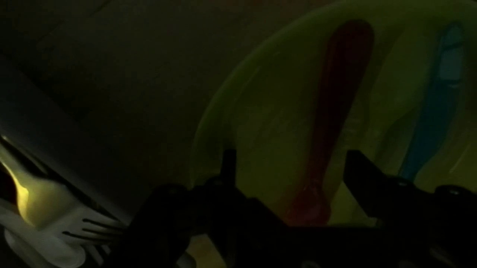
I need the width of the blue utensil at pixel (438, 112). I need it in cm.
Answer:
2.0 cm.
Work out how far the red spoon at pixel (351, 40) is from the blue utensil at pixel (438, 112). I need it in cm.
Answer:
7.4 cm.
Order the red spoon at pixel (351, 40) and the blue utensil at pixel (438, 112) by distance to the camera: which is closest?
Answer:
The red spoon.
